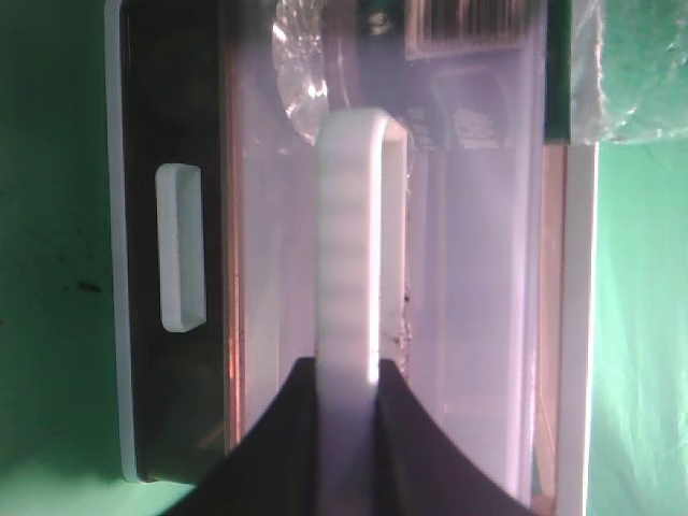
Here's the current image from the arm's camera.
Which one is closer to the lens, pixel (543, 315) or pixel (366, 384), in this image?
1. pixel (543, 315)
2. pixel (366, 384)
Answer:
2
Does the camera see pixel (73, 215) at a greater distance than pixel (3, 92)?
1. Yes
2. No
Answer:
1
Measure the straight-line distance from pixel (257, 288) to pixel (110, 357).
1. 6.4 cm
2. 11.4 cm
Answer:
2
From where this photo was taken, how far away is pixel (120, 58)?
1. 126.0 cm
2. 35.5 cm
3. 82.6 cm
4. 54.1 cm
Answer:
2
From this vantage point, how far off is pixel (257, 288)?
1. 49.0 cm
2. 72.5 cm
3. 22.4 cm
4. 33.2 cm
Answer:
4
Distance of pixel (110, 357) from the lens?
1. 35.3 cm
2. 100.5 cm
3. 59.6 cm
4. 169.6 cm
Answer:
1
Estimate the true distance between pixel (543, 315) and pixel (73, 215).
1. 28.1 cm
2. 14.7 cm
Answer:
1
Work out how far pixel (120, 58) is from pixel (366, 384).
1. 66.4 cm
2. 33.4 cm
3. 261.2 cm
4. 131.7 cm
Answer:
2
